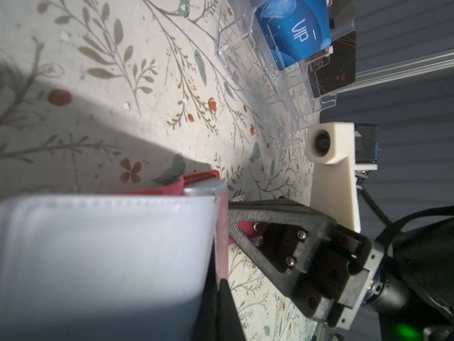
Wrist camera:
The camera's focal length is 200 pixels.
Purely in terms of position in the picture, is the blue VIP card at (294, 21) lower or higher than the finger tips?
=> Higher
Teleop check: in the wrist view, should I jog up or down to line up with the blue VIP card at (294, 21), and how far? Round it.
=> Up by 0.12m
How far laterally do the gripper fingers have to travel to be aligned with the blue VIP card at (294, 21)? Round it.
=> Right by 0.07m
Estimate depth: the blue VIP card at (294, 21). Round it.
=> 0.18m
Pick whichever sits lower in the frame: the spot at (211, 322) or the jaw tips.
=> The spot at (211, 322)
